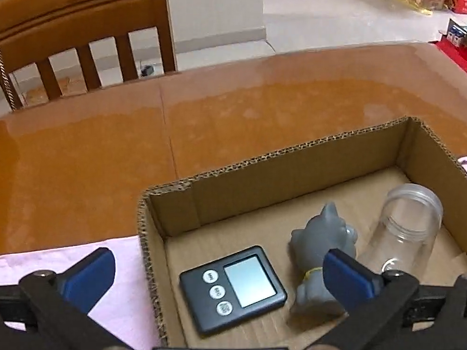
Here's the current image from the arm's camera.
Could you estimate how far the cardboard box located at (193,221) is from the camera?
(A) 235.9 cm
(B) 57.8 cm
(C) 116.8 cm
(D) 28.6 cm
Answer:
(D) 28.6 cm
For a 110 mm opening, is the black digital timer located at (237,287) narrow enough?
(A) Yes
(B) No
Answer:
(A) Yes
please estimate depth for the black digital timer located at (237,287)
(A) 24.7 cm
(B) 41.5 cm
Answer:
(A) 24.7 cm
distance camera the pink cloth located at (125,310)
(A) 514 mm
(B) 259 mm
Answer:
(B) 259 mm
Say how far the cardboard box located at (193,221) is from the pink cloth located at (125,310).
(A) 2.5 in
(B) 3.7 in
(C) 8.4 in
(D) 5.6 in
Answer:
(B) 3.7 in
